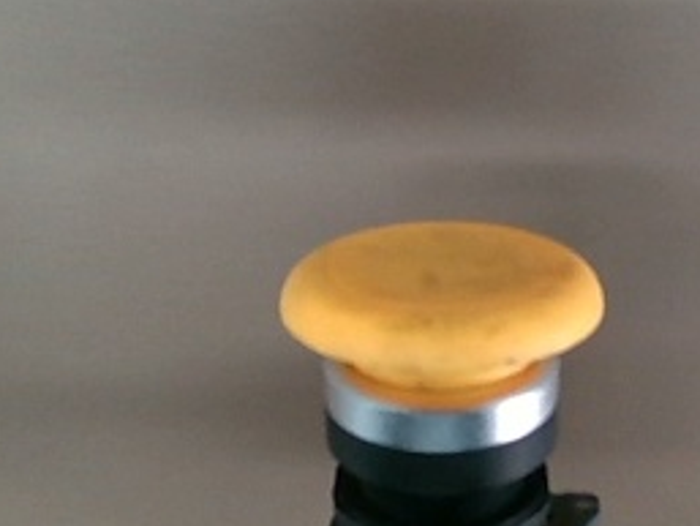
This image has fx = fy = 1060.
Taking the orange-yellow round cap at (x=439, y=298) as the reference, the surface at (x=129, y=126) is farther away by 12.9 centimeters.
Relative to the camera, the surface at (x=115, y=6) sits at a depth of 25.2 centimeters.
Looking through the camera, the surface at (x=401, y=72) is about 24.8 centimeters away.
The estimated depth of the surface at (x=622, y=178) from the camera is 24.9 centimeters.
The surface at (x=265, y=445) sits 28.0 centimeters from the camera.
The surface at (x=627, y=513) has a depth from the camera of 27.4 centimeters.
